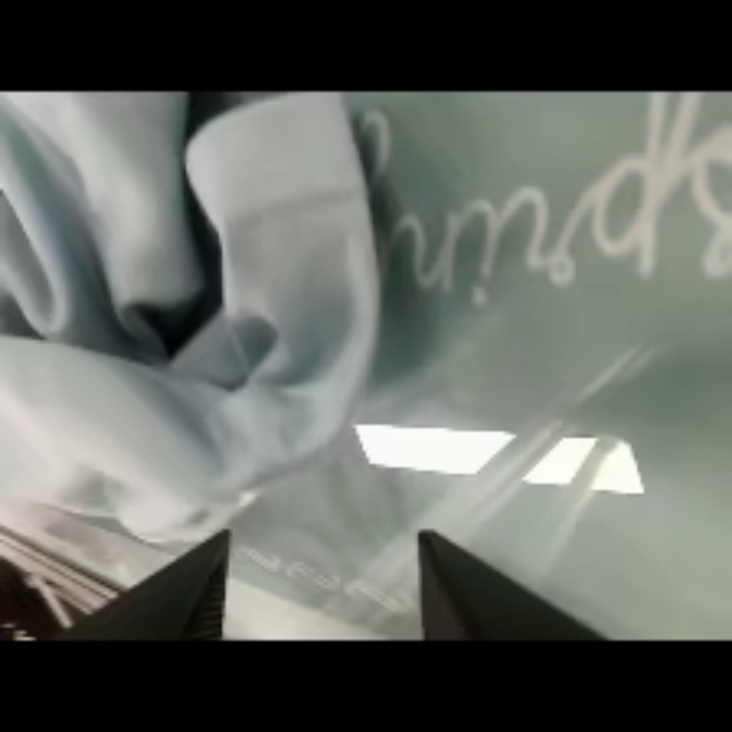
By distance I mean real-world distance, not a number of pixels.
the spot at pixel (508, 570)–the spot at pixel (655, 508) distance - 6 cm
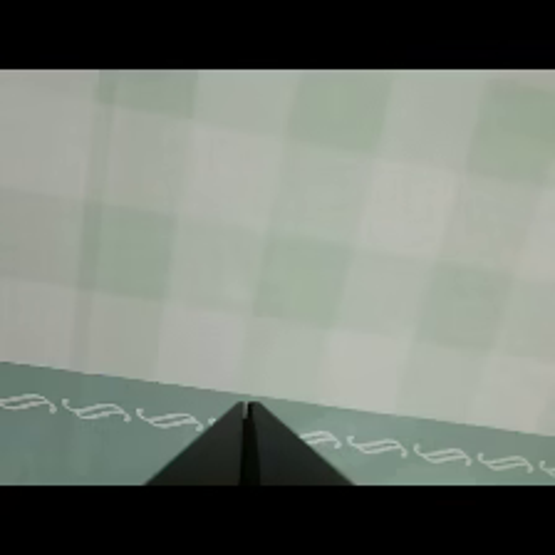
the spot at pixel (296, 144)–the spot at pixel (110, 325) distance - 12 cm
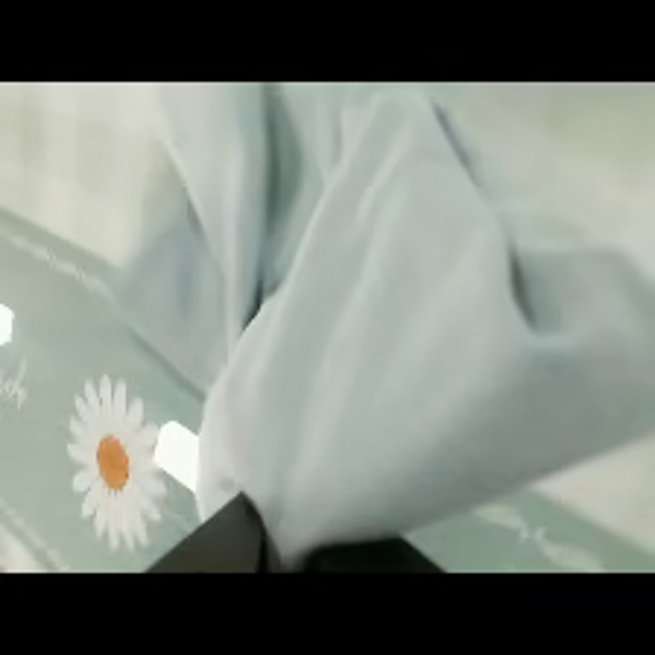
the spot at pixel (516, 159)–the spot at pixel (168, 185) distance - 19 cm
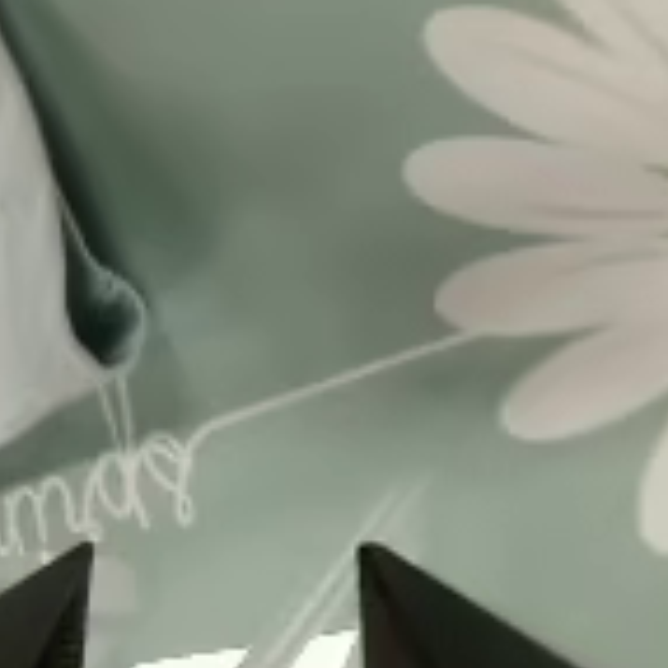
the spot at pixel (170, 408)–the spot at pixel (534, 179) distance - 9 cm
